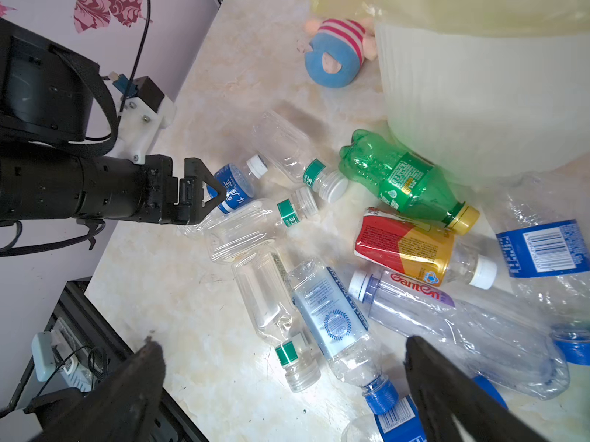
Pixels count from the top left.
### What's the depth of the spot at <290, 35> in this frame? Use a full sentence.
The z-distance from the camera to the spot at <290, 35> is 0.445 metres.

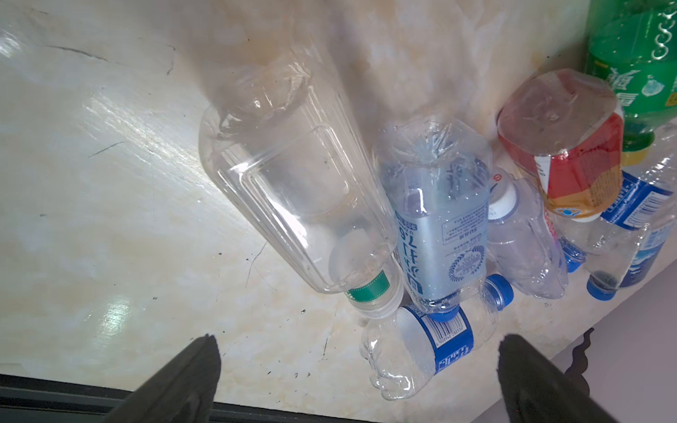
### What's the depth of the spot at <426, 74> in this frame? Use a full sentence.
The z-distance from the camera to the spot at <426, 74> is 0.168 metres.

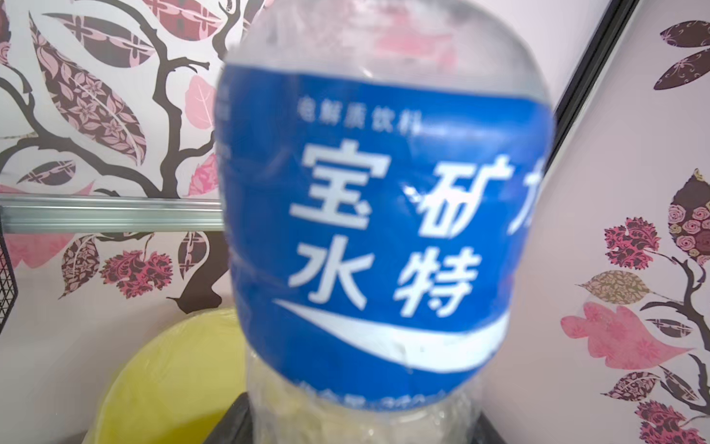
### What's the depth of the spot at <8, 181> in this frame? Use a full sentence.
The z-distance from the camera to the spot at <8, 181> is 0.331 metres.

